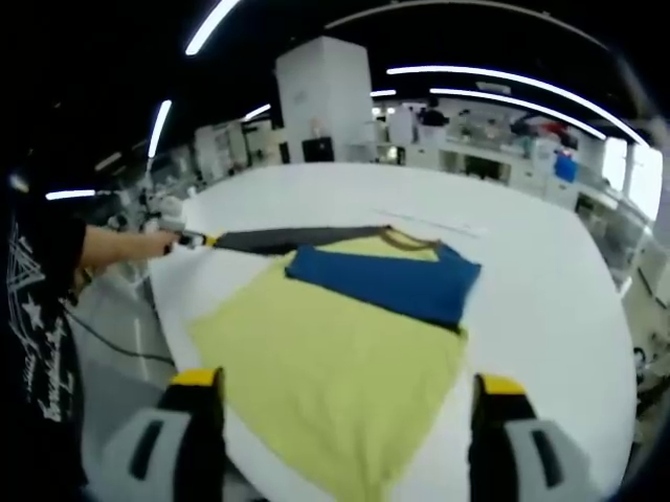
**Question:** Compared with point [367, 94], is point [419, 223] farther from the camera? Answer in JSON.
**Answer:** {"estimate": false}

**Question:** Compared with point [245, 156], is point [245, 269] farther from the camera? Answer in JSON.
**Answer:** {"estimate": false}

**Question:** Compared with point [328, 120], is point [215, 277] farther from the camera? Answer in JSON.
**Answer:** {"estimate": false}

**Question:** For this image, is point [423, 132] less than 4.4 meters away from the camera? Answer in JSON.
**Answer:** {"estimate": true}

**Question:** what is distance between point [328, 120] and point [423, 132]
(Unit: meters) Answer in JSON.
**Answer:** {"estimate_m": 1.24}

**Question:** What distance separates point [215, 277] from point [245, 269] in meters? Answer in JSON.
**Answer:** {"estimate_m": 0.08}

